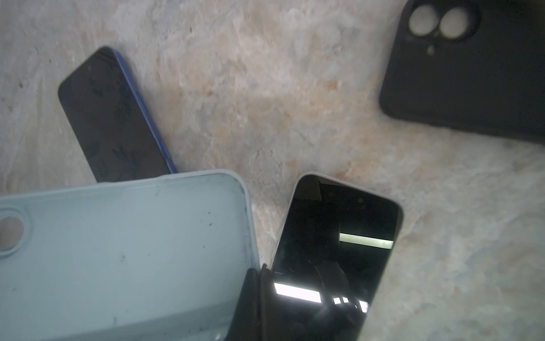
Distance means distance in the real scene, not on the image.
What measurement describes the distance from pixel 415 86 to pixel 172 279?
7.00 inches

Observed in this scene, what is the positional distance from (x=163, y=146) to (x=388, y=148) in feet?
0.56

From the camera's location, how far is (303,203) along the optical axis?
133 mm

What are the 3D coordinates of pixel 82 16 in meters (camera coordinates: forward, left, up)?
(0.175, 0.161, 0.133)

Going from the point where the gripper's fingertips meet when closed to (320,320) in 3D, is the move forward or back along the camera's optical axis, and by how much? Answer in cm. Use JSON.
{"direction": "forward", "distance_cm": 4.1}

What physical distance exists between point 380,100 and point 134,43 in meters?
0.20

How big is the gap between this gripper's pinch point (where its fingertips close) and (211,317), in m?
0.03

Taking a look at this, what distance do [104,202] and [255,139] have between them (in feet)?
0.32

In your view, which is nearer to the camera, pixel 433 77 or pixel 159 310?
pixel 159 310

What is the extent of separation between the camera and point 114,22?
0.17m

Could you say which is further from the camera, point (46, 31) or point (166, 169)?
point (46, 31)

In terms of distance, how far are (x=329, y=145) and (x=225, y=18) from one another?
0.401 feet

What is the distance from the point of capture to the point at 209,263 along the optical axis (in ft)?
0.32

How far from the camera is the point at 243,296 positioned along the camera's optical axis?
0.07 m

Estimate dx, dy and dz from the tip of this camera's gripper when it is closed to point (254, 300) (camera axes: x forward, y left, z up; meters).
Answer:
(-0.023, 0.000, 0.005)

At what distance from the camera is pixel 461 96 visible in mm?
117

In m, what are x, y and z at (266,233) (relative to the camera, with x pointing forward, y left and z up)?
(0.150, -0.006, -0.046)

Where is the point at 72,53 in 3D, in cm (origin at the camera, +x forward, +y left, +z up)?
(18.0, 17.4, 10.4)

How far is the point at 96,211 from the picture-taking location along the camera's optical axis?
0.318 ft

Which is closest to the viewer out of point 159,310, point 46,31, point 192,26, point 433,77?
point 159,310

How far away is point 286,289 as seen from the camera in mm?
140

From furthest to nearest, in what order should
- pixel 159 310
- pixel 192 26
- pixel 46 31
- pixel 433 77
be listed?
1. pixel 46 31
2. pixel 192 26
3. pixel 433 77
4. pixel 159 310

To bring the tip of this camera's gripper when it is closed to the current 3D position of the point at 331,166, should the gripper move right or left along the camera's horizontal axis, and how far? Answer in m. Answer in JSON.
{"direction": "right", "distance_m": 0.054}

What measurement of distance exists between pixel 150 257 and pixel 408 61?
18.6cm

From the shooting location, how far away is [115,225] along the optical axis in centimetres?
9.7

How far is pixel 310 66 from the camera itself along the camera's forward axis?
13.8cm
